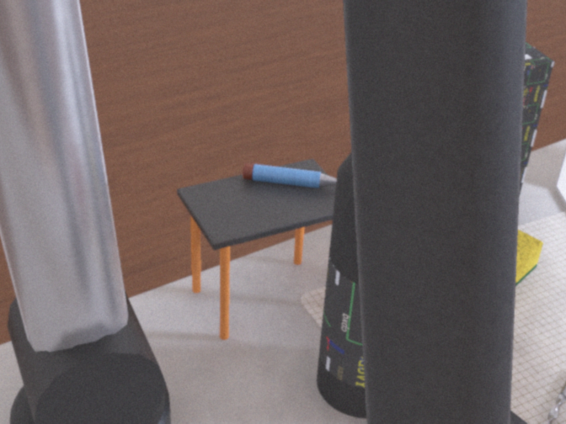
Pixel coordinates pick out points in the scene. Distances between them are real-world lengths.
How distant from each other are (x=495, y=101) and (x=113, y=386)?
16.65 inches

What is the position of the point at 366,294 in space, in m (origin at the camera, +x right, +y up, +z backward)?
(0.038, -0.038, -0.391)

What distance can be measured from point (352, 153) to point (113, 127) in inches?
102.78

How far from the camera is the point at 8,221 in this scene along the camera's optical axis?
22.53 inches

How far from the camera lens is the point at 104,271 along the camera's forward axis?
613mm

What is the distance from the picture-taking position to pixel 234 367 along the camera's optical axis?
0.82 metres

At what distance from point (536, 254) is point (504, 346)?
0.57 m

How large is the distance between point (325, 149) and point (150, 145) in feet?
1.90

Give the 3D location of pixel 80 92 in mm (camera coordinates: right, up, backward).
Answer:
(-125, 74, -533)

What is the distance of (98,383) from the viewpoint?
2.109 ft

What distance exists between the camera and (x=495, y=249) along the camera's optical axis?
361 mm

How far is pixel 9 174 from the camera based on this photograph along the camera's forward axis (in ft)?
1.78

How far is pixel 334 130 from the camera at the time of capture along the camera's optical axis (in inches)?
116.35

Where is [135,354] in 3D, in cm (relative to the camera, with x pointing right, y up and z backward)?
(-11.0, -10.7, -64.2)

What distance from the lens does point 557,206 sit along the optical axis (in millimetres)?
1060

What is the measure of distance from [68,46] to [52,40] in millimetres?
13

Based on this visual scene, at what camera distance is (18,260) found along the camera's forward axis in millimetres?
593
